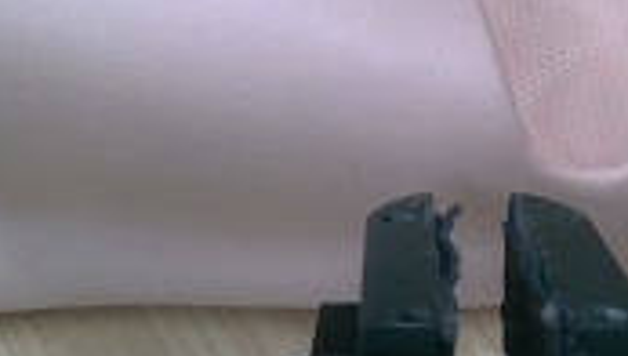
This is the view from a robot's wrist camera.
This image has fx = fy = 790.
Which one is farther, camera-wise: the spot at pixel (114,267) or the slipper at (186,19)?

spot at pixel (114,267)

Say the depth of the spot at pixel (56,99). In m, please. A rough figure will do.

0.13

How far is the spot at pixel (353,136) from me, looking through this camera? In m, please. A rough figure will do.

0.13

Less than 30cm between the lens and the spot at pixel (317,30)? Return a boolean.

true

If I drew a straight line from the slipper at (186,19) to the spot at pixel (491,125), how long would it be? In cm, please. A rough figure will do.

5

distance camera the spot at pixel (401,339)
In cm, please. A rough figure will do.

7

